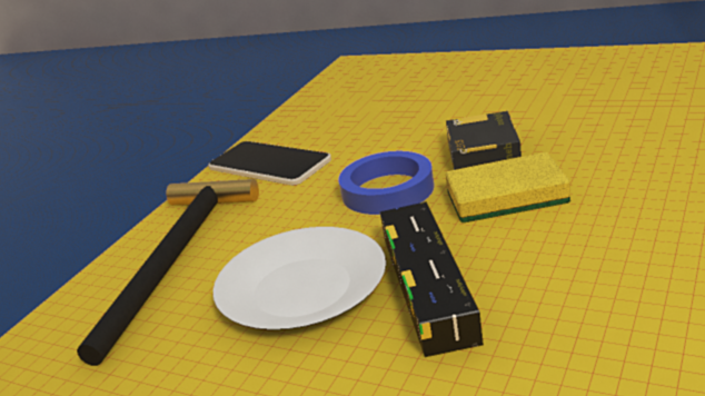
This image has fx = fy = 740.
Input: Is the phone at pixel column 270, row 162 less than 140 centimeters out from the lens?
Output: yes
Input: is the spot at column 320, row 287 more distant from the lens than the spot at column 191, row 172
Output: no
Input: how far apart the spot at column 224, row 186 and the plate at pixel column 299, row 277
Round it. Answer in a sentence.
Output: The spot at column 224, row 186 and the plate at pixel column 299, row 277 sit about 21 centimeters from each other.
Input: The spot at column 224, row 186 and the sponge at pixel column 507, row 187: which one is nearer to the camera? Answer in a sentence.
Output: Checking the spot at column 224, row 186 against the sponge at pixel column 507, row 187, the one with less depth is the sponge at pixel column 507, row 187.
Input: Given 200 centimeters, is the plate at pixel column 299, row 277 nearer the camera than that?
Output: yes
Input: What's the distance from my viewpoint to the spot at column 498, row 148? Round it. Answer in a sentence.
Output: The photo places the spot at column 498, row 148 at a depth of 82 centimeters.
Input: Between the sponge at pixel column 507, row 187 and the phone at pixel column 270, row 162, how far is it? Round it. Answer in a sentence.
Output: Measured in 3D, the distance from the phone at pixel column 270, row 162 to the sponge at pixel column 507, row 187 is 32 centimeters.
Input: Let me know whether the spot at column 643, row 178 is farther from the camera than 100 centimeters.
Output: no
